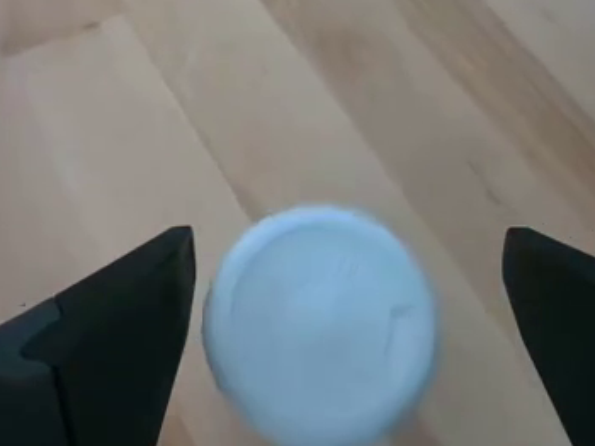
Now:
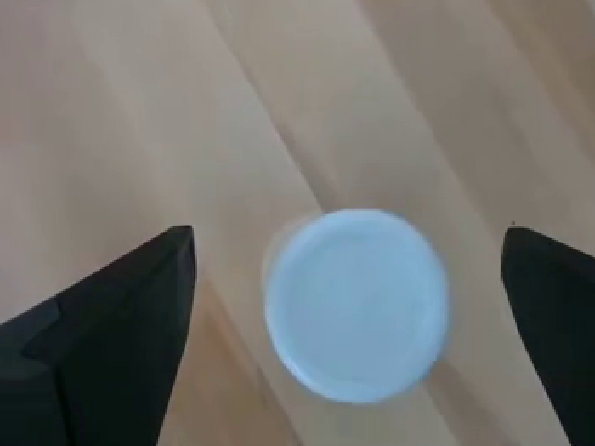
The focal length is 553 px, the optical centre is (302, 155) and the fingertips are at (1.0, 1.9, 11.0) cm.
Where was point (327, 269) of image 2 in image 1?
[288, 274]
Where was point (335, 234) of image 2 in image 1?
[298, 232]
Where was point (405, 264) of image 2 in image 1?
[381, 265]
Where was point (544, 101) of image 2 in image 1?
[519, 161]
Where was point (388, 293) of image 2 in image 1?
[362, 300]
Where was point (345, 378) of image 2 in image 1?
[314, 410]
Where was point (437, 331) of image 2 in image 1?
[422, 345]
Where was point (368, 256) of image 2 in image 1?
[336, 257]
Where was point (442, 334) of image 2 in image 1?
[427, 353]
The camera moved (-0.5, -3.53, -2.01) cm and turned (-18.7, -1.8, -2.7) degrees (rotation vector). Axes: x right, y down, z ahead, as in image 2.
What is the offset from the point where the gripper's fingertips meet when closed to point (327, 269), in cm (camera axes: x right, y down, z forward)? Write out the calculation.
In image 1: (288, 274)
Lens distortion: small
Corrected for the turn = (288, 274) rotated by (18.7, 1.8, 2.7) degrees = (304, 91)
Parallax in y = 91 - 269 = -178 px
Pixels from centre = 91 - 155 = -64 px
Depth = (focal length * move down - pixels from centre * move ahead) / parallax = (553 * (-3.53) - (-64) * (-2.01)) / (-178) = (-1952.09 - 128.64) / (-178) = -2080.73 / (-178) = 11.7 cm
Right of the camera = (x - centre x) * depth / focal length = (327 - 302) * 11.7 / 553 = 0.5 cm
Down from the camera = (y - centre y) * depth / focal length = (269 - 155) * 11.7 / 553 = 2.4 cm
From the fingertips = (right, down, depth) - fingertips = (0.5, 2.4, 11.7) - (1.0, 1.9, 11.0) = (-0.5, 0.5, 0.7) cm
Between the fingers? maybe
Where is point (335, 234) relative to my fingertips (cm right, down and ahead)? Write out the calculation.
In image 1: (298, 232)
Lens distortion: small
Corrected for the turn = (298, 232) rotated by (18.7, 1.8, 2.7) degrees = (316, 50)
Parallax in y = 50 - 234 = -184 px
Pixels from centre = 50 - 155 = -105 px
Depth = (focal length * move down - pixels from centre * move ahead) / parallax = (553 * (-3.53) - (-105) * (-2.01)) / (-184) = (-1952.09 - 211.05) / (-184) = -2163.14 / (-184) = 11.8 cm
Right of the camera = (x - centre x) * depth / focal length = (335 - 302) * 11.8 / 553 = 0.7 cm
Down from the camera = (y - centre y) * depth / focal length = (234 - 155) * 11.8 / 553 = 1.7 cm
From the fingertips = (right, down, depth) - fingertips = (0.7, 1.7, 11.8) - (1.0, 1.9, 11.0) = (-0.3, -0.2, 0.8) cm
Between the fingers? maybe
